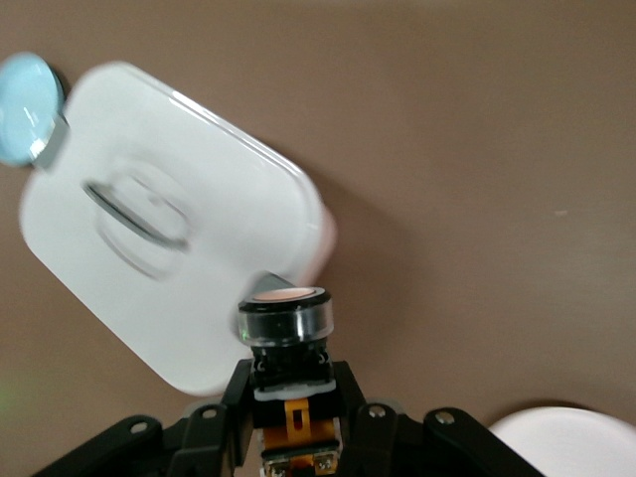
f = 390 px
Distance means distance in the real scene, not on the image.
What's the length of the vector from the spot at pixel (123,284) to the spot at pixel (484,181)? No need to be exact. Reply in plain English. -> A straight line from the spot at pixel (123,284) to the spot at pixel (484,181) would be 39 cm long.
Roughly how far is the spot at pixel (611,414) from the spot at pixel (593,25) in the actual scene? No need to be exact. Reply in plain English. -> The spot at pixel (611,414) and the spot at pixel (593,25) sit about 39 cm from each other.
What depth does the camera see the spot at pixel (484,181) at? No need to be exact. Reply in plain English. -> As far as I can tell, the spot at pixel (484,181) is 42 cm from the camera.
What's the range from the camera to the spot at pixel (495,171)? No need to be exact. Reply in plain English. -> The distance between the lens and the spot at pixel (495,171) is 41 cm.
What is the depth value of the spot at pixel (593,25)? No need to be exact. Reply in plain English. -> The range from the camera to the spot at pixel (593,25) is 39 cm.
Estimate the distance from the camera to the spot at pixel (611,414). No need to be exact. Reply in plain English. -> In this image, the depth of the spot at pixel (611,414) is roughly 37 cm.
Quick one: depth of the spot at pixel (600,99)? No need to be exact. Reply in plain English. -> The camera sees the spot at pixel (600,99) at a depth of 38 cm.
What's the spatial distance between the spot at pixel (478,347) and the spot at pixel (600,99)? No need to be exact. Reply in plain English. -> A straight line from the spot at pixel (478,347) to the spot at pixel (600,99) would be 28 cm long.
